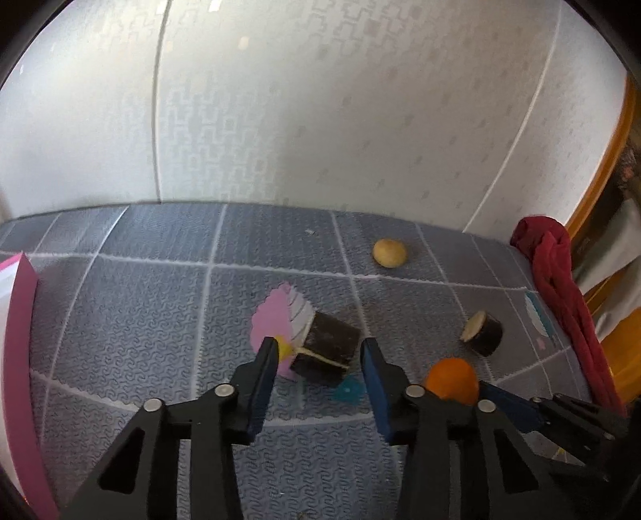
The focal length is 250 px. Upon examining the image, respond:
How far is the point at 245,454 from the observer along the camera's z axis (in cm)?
9.3

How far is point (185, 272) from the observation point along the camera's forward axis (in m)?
0.156

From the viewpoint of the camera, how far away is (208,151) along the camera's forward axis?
18.4 cm

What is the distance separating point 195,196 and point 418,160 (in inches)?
9.25

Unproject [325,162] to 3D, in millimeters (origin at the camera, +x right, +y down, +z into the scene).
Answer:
(7, -111, 216)

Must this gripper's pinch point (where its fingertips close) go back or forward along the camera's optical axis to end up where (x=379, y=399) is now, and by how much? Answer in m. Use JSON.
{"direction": "back", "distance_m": 0.050}

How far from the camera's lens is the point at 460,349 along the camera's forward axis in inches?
6.60

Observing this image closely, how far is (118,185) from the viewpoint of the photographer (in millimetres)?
176

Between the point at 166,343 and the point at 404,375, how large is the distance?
126 millimetres

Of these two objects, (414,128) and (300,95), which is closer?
(300,95)

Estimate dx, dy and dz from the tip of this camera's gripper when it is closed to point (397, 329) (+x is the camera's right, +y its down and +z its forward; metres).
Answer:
(0.056, 0.001, 0.036)

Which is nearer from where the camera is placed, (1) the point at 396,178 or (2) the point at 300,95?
(2) the point at 300,95

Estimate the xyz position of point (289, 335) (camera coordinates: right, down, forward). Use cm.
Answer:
(-1.8, 3.4, 14.6)

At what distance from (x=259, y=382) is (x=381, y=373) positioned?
0.046m

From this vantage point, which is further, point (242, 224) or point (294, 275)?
point (242, 224)

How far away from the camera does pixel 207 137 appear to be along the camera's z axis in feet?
0.572

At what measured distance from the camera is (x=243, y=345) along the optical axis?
13.3 centimetres

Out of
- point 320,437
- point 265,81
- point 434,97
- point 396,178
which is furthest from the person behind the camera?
point 396,178

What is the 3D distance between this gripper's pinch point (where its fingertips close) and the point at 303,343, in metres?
0.023

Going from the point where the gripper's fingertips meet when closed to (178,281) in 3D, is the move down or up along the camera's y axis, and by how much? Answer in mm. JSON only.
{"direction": "up", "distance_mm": 33}

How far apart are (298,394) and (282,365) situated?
0.064ft

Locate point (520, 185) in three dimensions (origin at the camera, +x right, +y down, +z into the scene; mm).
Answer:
(311, -145, 261)

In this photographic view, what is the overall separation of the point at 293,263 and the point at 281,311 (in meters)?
0.046

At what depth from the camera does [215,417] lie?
6.1cm

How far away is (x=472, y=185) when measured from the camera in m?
0.258

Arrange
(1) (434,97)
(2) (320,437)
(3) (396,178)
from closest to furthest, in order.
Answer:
(2) (320,437) → (1) (434,97) → (3) (396,178)

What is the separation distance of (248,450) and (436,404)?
0.089 m
